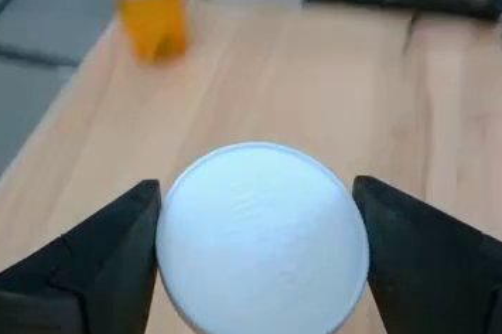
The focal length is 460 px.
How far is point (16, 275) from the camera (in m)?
0.06
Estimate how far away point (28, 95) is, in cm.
168.0
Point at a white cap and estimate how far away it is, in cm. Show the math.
Pixel: (260, 244)
Endpoints: (157, 249), (368, 249)
Apparent size = 368 - 157 = 211 px
Physical size ≈ 4.4 cm
Depth = focal length × physical size / apparent size = 460 × 4.4 / 211 = 9.6 cm
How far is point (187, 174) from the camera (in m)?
0.10
